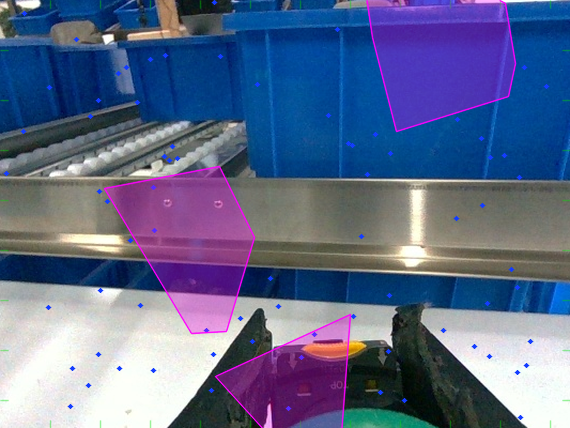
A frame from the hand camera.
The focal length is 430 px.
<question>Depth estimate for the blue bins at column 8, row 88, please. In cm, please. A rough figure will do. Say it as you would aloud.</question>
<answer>Eighty-one centimetres</answer>
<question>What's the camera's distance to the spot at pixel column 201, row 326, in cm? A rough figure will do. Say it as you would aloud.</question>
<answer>Fifty centimetres</answer>
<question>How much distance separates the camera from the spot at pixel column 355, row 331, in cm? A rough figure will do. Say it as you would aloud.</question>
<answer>Forty-seven centimetres</answer>
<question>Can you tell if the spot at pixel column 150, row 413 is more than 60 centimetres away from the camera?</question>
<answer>No</answer>
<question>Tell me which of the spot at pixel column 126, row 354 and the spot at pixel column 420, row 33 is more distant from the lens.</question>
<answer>The spot at pixel column 126, row 354</answer>
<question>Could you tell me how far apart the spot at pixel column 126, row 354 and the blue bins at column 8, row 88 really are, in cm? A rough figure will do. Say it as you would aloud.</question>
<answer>Sixty-one centimetres</answer>
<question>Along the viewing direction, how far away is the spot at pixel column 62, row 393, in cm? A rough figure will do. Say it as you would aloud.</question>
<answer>Forty-three centimetres</answer>
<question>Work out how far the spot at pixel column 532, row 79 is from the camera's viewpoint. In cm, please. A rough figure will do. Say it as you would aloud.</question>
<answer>Thirty-six centimetres</answer>
